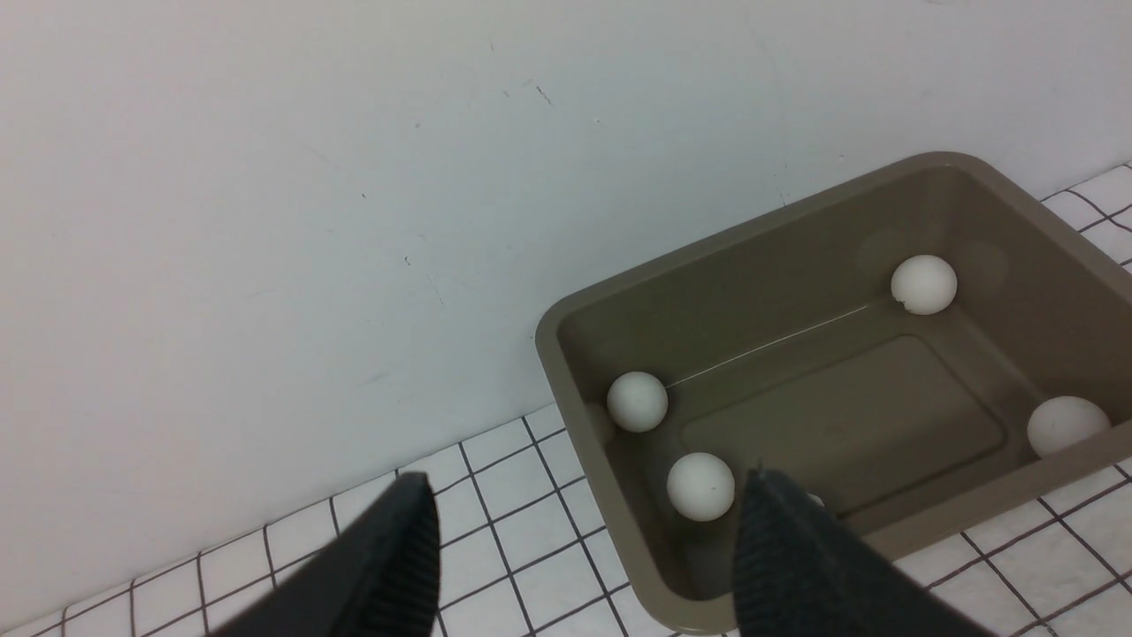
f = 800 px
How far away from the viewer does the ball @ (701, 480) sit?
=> I'd estimate 45 centimetres.
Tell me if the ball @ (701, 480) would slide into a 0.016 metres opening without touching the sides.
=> no
